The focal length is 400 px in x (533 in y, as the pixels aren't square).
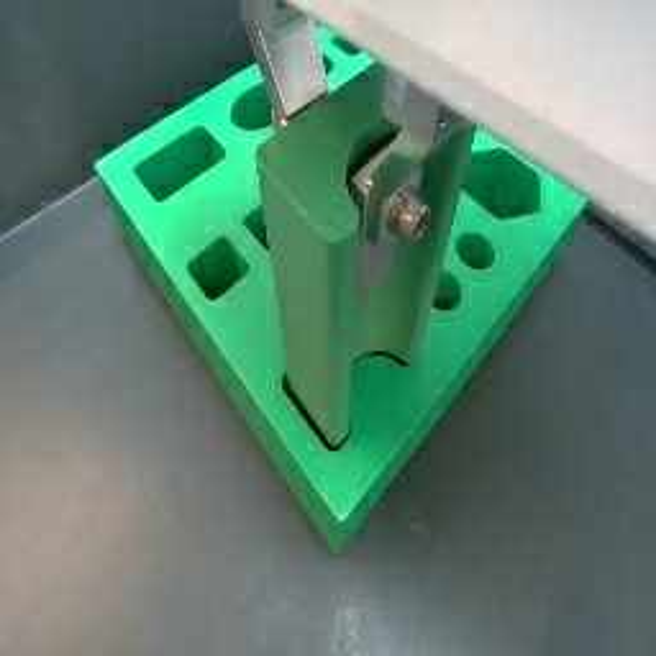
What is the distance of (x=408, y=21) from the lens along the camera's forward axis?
7.3 cm

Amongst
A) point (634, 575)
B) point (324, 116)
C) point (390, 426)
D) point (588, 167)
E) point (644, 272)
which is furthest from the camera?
point (644, 272)

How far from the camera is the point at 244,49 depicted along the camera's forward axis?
369 mm

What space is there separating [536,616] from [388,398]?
109 millimetres

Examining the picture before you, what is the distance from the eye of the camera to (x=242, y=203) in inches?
9.45

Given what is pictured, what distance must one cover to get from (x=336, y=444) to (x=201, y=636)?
0.096 metres

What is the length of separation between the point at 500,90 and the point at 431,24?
16mm

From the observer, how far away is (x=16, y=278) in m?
0.277

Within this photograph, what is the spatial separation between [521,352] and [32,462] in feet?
0.969

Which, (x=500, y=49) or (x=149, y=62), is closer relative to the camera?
(x=500, y=49)

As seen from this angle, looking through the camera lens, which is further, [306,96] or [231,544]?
[231,544]

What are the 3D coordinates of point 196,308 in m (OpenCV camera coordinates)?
(-0.064, -0.007, 0.206)

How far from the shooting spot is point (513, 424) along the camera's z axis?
0.768 ft

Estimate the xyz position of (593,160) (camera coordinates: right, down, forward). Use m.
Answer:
(0.041, -0.019, 0.060)

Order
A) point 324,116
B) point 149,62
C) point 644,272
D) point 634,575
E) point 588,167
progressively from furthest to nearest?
point 149,62 > point 644,272 > point 634,575 > point 324,116 > point 588,167

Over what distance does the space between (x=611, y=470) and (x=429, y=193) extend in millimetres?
179

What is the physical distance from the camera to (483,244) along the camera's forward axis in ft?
0.763

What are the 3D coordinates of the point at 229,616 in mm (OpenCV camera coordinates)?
(-44, 104, 190)

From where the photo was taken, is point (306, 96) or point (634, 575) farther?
point (634, 575)

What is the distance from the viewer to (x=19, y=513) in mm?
209

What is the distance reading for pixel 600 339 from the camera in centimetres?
26.0

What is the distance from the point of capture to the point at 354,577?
0.650 feet

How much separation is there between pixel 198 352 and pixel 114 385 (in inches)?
2.04
